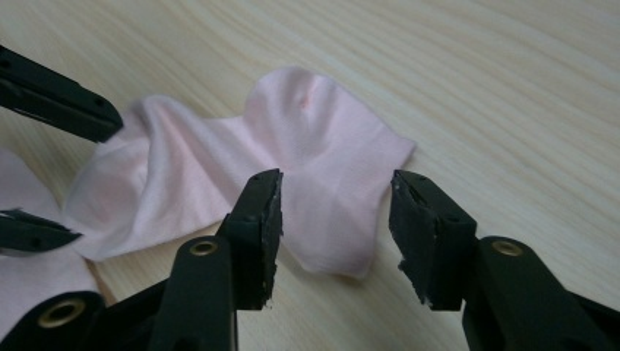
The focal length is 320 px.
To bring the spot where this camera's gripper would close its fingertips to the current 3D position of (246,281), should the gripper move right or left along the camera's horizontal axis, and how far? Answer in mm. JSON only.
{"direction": "left", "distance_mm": 23}

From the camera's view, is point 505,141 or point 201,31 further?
point 201,31

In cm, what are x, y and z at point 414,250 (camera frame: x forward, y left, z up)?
(8.0, -2.6, -1.9)

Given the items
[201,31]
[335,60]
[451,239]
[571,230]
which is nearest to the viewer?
[451,239]

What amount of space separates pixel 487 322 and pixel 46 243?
0.448 ft

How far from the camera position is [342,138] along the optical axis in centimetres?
14.5

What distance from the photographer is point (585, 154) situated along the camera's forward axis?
0.14m

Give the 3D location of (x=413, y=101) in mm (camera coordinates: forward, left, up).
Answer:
(156, -51, 36)

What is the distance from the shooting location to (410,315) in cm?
12.3

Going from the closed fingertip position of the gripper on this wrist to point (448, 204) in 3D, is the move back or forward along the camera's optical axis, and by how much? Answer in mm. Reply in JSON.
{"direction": "back", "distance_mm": 37}

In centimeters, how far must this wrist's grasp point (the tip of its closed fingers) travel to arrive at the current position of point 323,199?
1.7

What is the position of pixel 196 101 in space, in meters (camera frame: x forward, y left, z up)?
(0.174, 0.062, 0.040)

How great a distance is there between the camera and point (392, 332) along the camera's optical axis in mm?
121

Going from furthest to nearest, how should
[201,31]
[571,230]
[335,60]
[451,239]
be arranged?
[201,31], [335,60], [571,230], [451,239]

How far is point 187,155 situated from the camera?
0.489 ft

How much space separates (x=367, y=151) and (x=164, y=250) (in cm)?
10.2

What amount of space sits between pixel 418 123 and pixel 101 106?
0.14 m

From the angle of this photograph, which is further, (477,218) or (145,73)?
(145,73)

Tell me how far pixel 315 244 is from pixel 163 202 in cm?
6.9

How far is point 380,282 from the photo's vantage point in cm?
12.8

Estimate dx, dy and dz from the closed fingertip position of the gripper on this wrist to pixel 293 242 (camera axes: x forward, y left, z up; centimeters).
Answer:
(2.4, 1.6, -2.2)

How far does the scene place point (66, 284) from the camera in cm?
14.3

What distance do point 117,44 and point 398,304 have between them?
218mm

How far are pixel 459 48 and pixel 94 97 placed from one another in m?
0.17

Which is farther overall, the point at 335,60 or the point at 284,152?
the point at 335,60

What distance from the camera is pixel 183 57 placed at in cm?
18.7

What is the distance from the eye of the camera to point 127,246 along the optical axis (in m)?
0.14
